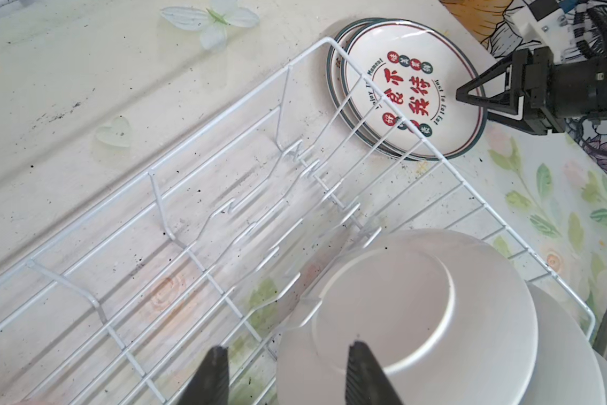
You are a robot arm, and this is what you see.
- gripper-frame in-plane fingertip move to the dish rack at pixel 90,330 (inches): 6.5 left / 6.6 down
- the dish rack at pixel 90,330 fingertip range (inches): 11.0
